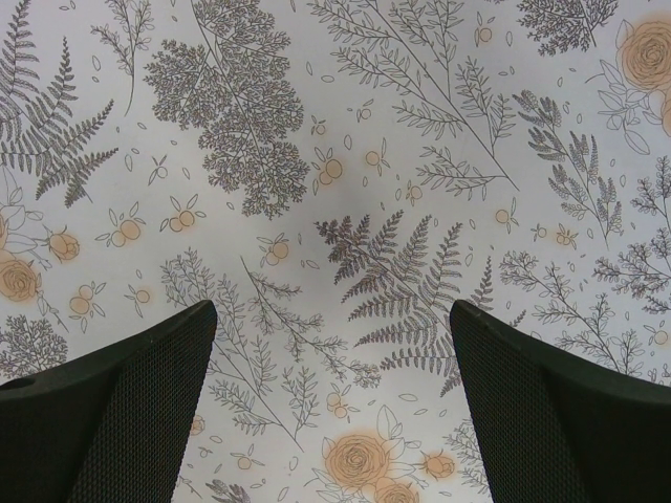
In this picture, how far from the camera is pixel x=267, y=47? I'd estimate 9.4 in.
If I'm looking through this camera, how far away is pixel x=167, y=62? Roughly 9.5 in.
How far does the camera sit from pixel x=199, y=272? Approximately 10.2 in.
